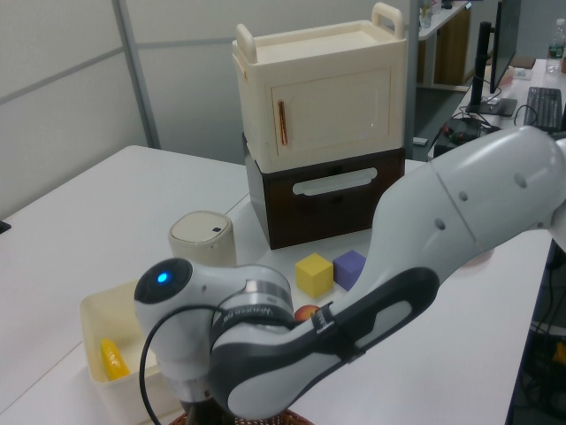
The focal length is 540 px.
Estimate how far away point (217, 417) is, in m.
0.706
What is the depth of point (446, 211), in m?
0.515
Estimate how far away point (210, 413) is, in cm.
69.7
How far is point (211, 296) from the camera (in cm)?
59.6
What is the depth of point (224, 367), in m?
0.533
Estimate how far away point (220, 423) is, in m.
0.737
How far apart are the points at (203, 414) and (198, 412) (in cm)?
0.9
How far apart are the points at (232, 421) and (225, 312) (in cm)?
29.6
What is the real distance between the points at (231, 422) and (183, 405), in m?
0.133
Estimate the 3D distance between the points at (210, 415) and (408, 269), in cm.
35.3
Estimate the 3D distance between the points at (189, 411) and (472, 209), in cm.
44.1
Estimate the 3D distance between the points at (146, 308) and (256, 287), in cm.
12.1
